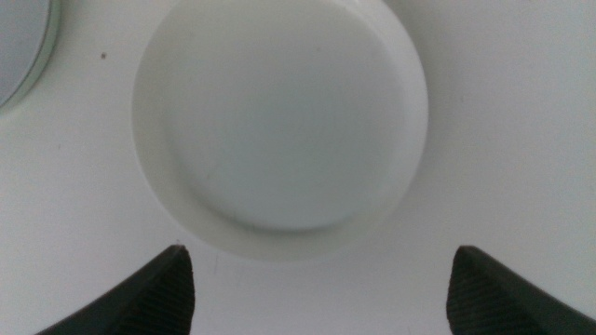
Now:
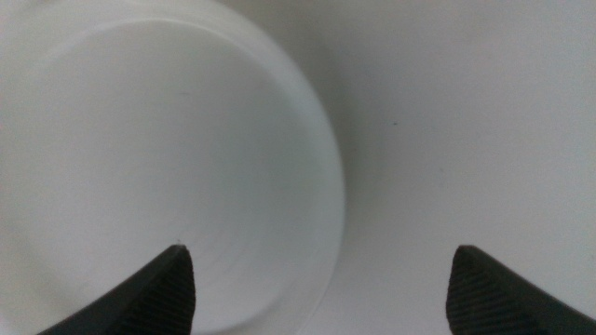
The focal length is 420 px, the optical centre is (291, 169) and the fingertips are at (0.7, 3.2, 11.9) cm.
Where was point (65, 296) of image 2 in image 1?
[191, 182]
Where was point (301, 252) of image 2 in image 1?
[371, 187]
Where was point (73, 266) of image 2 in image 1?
[201, 162]
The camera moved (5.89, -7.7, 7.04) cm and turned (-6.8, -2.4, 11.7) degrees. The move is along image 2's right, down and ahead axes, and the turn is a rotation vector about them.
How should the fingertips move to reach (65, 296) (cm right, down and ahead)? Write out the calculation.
In image 1: (191, 182)
Lens distortion: small
Corrected for the turn = (191, 182) rotated by (6.8, 2.4, -11.7) degrees = (209, 151)
Shift in y = 151 − 296 = -145 px
Pixels from centre = 151 − 169 = -18 px
Depth = (focal length × move down − pixels from centre × move ahead) / shift = (420 × (-7.7) − (-18) × 7.04) / (-145) = (-3234 − (-126.72)) / (-145) = -3107.28 / (-145) = 21.4 cm
Right of the camera = (x − centre x) × depth / focal length = (65 − 291) × 21.4 / 420 = -11.5 cm
Down from the camera = (y − centre y) × depth / focal length = (296 − 169) × 21.4 / 420 = 6.5 cm
Offset = (right, down, depth) − fingertips = (-11.5, 6.5, 21.4) − (0.7, 3.2, 11.9) = (-12.2, 3.3, 9.5) cm
Between the fingers? no
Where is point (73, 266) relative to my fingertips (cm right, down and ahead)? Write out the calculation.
In image 1: (201, 162)
Lens distortion: small
Corrected for the turn = (201, 162) rotated by (6.8, 2.4, -11.7) degrees = (214, 129)
Shift in x = 214 − 73 = 141 px
Pixels from centre = 214 − 291 = -77 px
Depth = (focal length × move right − pixels from centre × move ahead) / shift = (420 × 5.89 − (-77) × 7.04) / 141 = (2473.8 − (-542.08)) / 141 = 3015.88 / 141 = 21.4 cm
Right of the camera = (x − centre x) × depth / focal length = (73 − 291) × 21.4 / 420 = -11.1 cm
Down from the camera = (y − centre y) × depth / focal length = (266 − 169) × 21.4 / 420 = 4.9 cm
Offset = (right, down, depth) − fingertips = (-11.1, 4.9, 21.4) − (0.7, 3.2, 11.9) = (-11.8, 1.7, 9.5) cm
Between the fingers? no
